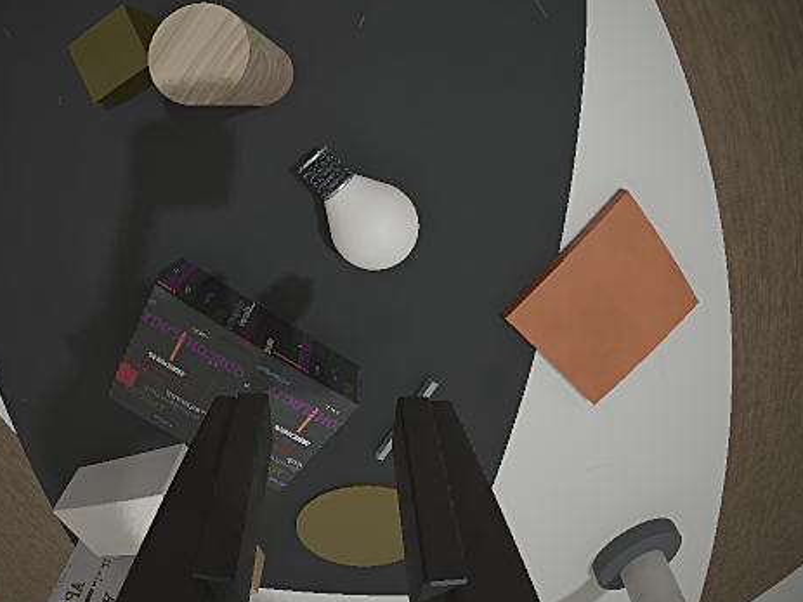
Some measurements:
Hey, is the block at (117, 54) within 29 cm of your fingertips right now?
yep
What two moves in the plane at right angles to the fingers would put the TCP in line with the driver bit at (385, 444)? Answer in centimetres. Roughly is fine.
The horizontal and vertical correction to target the driver bit at (385, 444) is 3 cm to the right and 13 cm down.
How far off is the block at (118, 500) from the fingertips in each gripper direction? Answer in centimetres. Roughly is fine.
My fingers reach the block at (118, 500) once I move 13 cm to the left, 15 cm down and 8 cm forward.
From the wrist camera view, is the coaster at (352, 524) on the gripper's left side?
nope
